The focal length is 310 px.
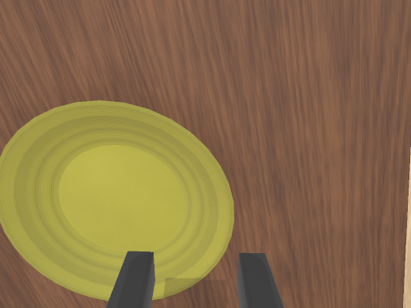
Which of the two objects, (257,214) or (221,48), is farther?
(257,214)

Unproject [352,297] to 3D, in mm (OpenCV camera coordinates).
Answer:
(145, 143, 307)

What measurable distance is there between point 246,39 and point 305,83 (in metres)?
0.053

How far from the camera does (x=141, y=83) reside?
0.724ft

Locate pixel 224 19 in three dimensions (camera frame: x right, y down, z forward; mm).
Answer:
(12, -89, 204)

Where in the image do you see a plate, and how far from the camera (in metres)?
(113, 197), 0.255 metres

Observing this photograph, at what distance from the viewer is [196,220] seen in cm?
25.8

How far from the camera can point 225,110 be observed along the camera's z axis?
0.229m

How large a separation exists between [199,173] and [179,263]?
0.298 ft

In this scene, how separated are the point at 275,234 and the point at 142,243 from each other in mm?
119

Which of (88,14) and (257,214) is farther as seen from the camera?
(257,214)

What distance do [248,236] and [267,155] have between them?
0.081 m

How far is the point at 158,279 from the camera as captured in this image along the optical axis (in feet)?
0.901

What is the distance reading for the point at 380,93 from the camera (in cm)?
22.4

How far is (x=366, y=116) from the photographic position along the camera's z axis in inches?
9.09

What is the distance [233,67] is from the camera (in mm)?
216

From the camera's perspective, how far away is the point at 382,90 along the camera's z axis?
0.223 m
